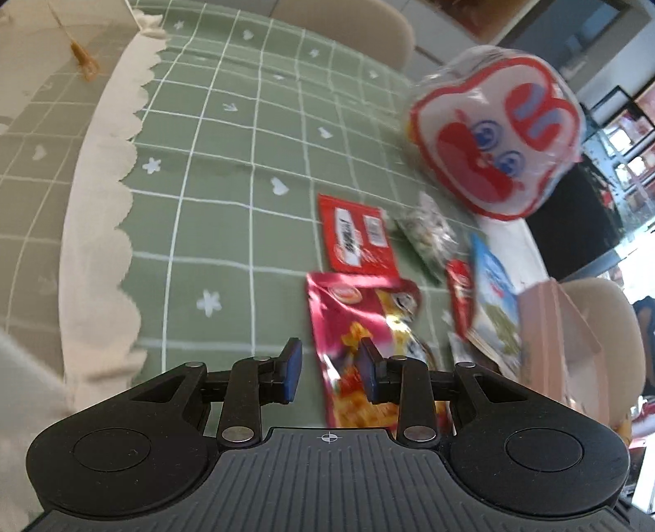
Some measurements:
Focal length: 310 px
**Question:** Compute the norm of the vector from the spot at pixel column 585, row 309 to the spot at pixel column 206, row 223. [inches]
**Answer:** approx. 32.3 in

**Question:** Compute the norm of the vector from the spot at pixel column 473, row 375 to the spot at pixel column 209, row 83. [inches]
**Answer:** approx. 12.8 in

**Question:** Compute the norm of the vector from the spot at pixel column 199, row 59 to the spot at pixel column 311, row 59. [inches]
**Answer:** approx. 6.7 in

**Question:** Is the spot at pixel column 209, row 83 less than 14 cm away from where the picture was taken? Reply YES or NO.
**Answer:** NO

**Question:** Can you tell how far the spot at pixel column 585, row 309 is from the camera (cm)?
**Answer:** approx. 55.9 cm

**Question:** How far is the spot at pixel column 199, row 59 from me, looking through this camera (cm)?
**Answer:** approx. 27.1 cm

